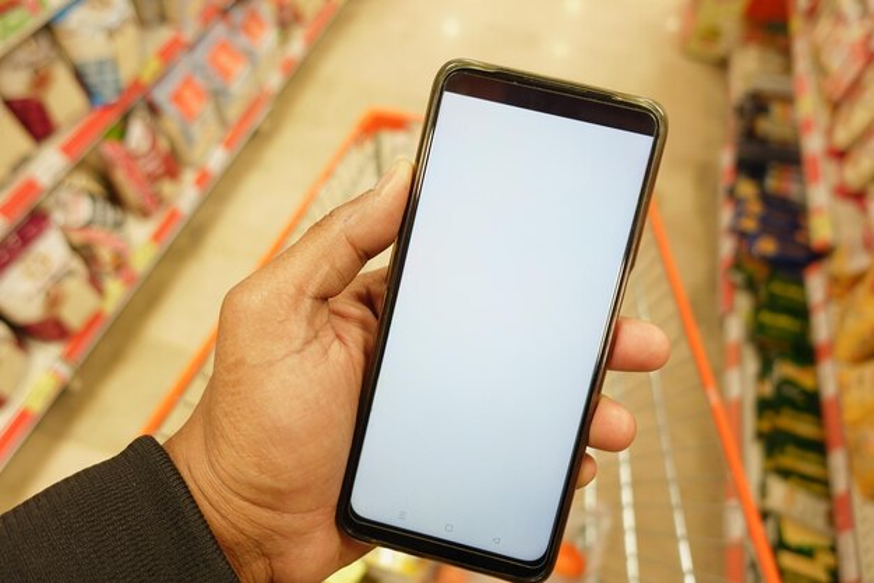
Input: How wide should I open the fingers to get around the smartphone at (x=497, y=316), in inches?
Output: I'd put it at 2.8 inches.
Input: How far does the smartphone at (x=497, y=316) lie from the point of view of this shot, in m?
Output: It's roughly 0.234 metres from the lens.
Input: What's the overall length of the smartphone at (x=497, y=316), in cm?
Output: I make the smartphone at (x=497, y=316) about 15.7 centimetres.
